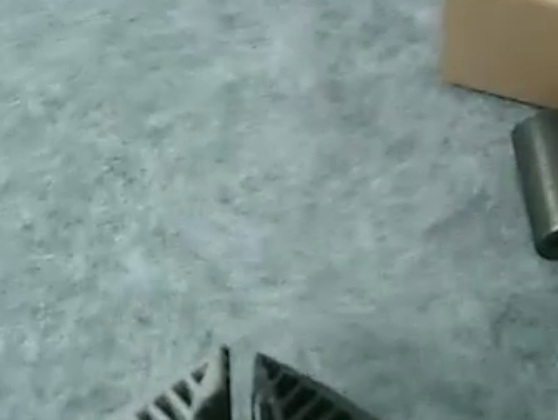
I want to know how far the point at (142, 125) is from the camera.
=> 214 mm.
how far away is the point at (139, 375) from the point at (142, 125)
=> 71 mm.
The point at (270, 79) and the point at (293, 162): distance?
=> 28 mm.
